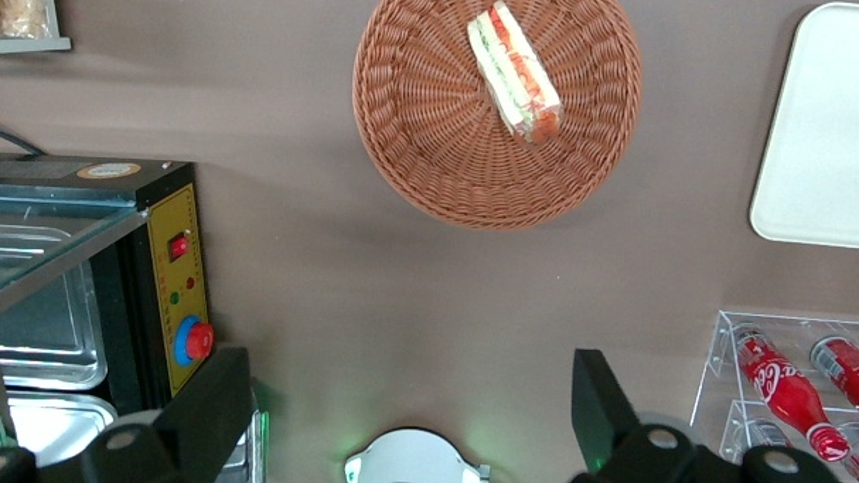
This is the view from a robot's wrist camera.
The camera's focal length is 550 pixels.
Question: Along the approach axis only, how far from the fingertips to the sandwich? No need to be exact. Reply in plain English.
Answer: The sandwich lies ahead of the gripper tips, along the gripper axis, by 365 millimetres.

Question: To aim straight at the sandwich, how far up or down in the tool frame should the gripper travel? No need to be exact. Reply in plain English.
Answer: Measured in the wrist cam image, the sandwich's vertical distance from the end effector's aim line is 94 millimetres up.

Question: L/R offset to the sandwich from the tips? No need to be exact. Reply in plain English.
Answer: The sideways correction needed to align the end effector with the sandwich is 68 millimetres right.

